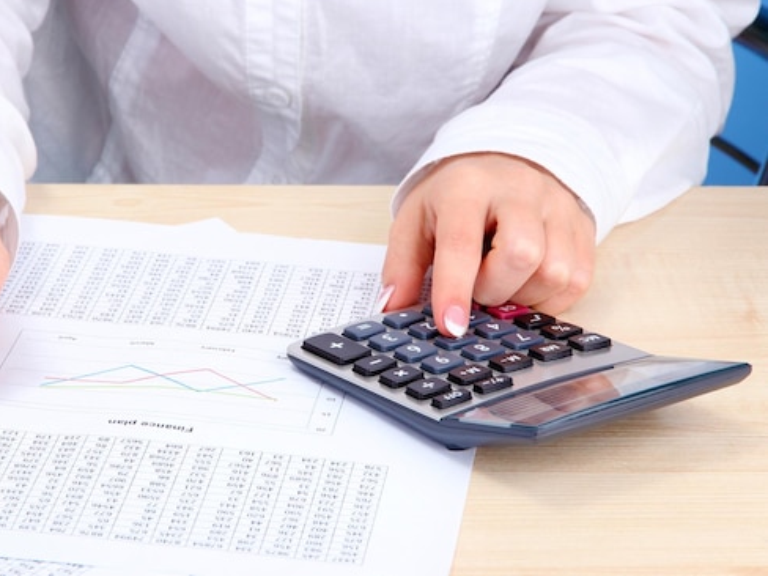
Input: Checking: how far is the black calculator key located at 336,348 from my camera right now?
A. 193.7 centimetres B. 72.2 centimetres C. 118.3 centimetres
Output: B. 72.2 centimetres
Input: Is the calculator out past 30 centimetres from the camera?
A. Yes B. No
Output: A. Yes
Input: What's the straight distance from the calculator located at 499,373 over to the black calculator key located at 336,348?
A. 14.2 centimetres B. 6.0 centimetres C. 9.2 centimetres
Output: B. 6.0 centimetres
